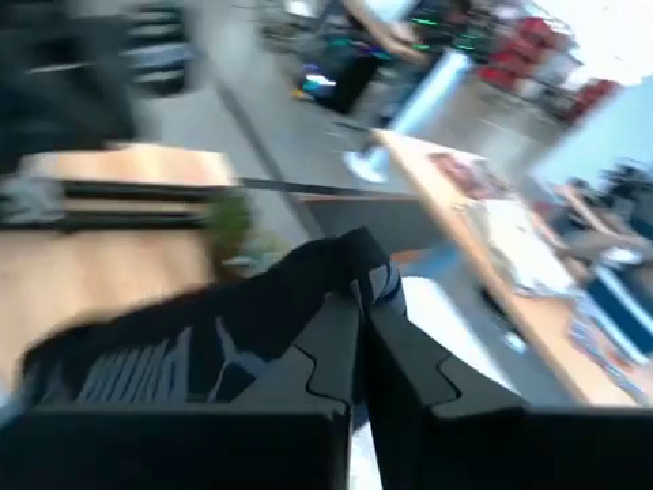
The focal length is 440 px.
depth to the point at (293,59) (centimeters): 326.0
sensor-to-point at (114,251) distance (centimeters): 54.1
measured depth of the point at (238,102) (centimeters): 247.1
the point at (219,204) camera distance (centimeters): 57.2
